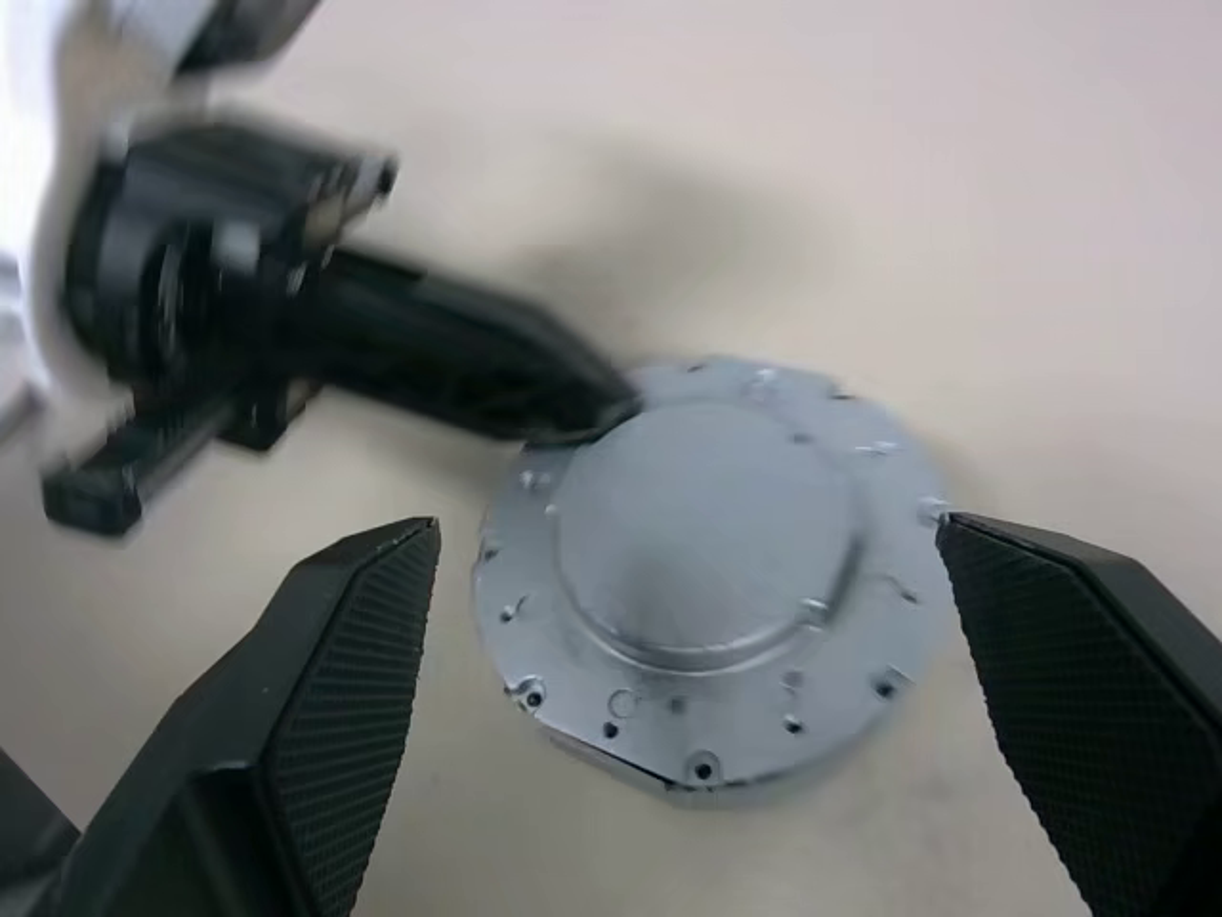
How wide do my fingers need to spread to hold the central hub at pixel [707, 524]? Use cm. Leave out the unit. 5.7
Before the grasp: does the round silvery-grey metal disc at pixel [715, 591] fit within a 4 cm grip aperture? Nope
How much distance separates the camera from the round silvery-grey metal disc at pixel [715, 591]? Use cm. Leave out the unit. 13.9
